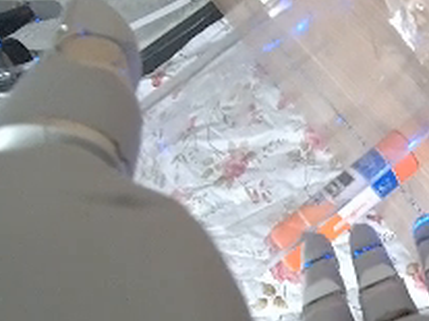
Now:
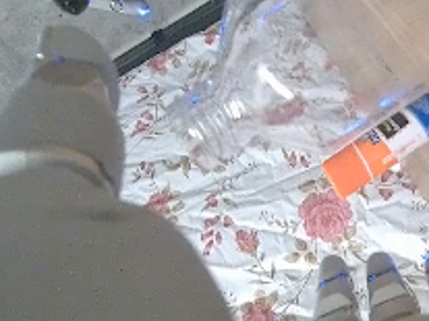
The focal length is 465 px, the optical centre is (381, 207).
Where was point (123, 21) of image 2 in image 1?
hidden
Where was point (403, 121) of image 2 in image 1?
[349, 179]
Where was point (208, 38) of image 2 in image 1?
[155, 81]
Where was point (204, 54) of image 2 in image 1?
[152, 98]
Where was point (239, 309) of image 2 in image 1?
out of view
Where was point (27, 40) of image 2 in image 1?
out of view
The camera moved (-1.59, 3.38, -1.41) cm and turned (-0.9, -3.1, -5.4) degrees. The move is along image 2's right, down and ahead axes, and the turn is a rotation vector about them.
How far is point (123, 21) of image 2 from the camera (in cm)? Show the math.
Match in image 1: hidden, so can't triangulate
Estimated depth ≈ 95.1 cm
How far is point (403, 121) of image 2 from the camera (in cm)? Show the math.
Match in image 1: (349, 179)
Lens distortion: small, but non-square pixels can throw off triangulation
Estimated depth ≈ 30.8 cm
